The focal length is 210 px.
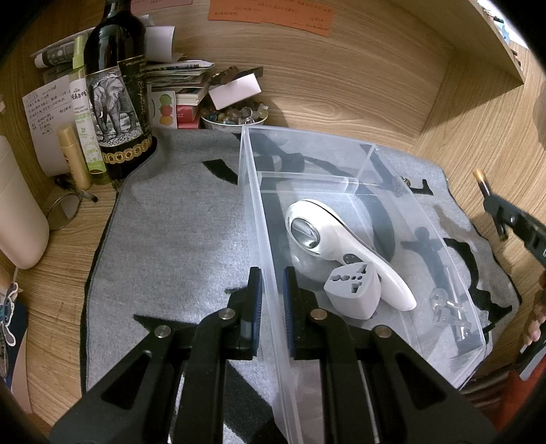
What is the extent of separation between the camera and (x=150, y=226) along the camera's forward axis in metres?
0.18

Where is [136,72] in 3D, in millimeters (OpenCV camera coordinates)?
(-132, -144, 132)

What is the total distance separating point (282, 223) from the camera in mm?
217

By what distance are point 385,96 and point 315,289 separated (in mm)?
428

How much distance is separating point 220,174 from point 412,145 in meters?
0.51

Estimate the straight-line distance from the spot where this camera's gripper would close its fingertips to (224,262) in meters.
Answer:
0.06

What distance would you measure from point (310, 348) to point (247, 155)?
144 mm

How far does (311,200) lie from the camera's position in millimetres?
186

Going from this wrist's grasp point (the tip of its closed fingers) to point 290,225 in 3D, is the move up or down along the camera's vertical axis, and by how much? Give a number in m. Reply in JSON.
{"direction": "up", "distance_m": 0.031}

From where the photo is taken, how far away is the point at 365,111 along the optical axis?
37.7cm

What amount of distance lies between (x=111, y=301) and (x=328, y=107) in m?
0.45

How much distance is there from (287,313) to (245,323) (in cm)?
1.9

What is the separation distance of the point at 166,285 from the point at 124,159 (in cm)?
14.6

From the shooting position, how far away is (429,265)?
0.493 feet

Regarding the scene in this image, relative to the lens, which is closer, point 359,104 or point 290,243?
point 290,243

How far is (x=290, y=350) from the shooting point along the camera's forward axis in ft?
0.23

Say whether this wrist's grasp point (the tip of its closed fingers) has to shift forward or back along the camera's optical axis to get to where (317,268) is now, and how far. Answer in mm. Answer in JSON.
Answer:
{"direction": "forward", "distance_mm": 58}

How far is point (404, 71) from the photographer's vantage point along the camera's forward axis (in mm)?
298

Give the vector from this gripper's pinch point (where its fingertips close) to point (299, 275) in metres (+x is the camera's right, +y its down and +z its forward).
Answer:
(0.024, 0.013, 0.051)

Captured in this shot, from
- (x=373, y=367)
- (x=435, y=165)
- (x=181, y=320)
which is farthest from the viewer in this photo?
(x=435, y=165)

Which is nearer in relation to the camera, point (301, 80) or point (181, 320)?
point (181, 320)

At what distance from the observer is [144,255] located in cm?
16.4

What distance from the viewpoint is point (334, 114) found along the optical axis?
38.1cm

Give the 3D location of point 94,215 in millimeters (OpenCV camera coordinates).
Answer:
(-220, -8, 189)

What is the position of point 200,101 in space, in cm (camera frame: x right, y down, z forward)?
(-10.5, -17.2, 25.5)

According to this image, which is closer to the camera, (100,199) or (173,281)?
(173,281)

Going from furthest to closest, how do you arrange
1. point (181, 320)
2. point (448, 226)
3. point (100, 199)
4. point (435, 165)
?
point (435, 165) → point (448, 226) → point (100, 199) → point (181, 320)
